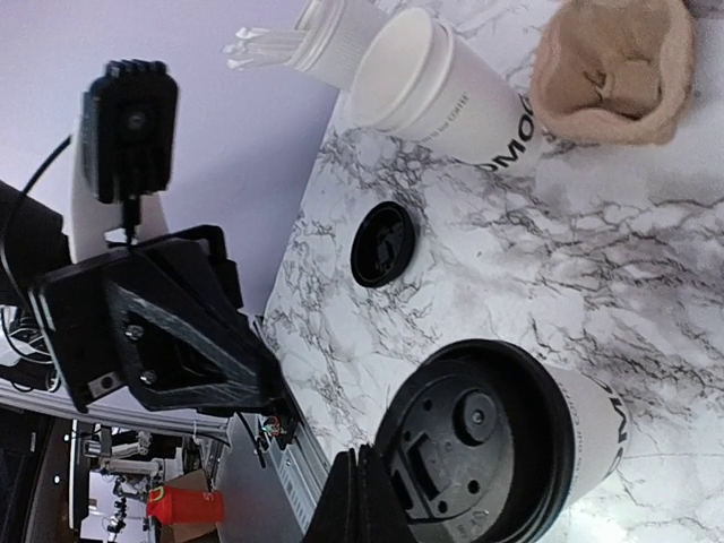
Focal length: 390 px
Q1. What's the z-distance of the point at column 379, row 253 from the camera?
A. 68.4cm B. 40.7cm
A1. B. 40.7cm

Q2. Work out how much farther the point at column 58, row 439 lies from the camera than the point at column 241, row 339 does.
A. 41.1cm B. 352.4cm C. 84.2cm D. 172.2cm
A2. B. 352.4cm

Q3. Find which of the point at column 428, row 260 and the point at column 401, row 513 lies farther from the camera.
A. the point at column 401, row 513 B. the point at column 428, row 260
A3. B. the point at column 428, row 260

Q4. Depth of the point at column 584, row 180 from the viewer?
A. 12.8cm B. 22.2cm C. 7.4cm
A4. B. 22.2cm

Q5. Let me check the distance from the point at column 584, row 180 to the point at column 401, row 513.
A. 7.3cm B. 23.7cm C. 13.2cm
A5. B. 23.7cm

